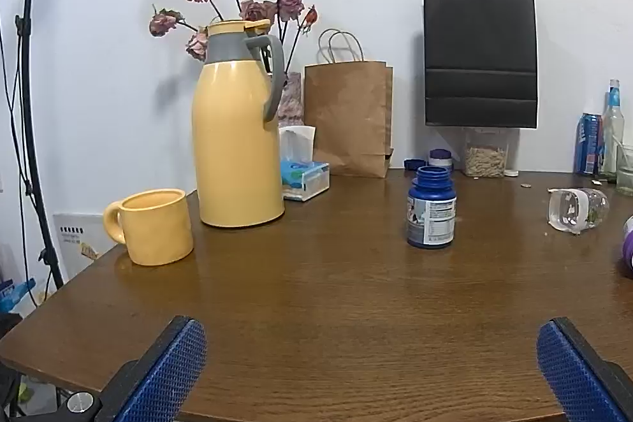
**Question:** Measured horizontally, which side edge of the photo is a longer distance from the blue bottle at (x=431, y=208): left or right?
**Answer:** left

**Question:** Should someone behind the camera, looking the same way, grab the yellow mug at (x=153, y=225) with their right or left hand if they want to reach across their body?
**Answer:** right

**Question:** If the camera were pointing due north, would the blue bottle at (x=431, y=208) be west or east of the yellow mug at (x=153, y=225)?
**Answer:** east

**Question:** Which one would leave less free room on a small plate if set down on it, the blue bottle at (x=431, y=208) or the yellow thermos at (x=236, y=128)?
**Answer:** the yellow thermos

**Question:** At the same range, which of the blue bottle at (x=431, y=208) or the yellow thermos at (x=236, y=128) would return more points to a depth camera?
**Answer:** the yellow thermos

